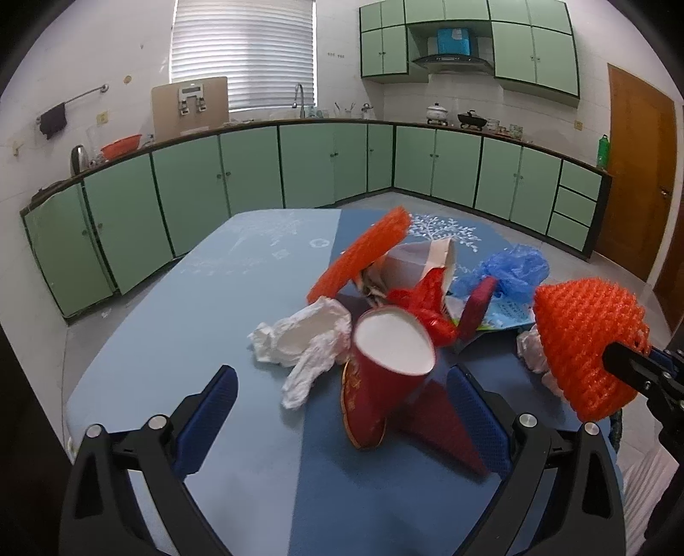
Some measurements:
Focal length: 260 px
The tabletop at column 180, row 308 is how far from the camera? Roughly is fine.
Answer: 289 millimetres
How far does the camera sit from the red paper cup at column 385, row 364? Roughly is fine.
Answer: 130 millimetres
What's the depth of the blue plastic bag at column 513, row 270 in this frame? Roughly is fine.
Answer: 238 millimetres
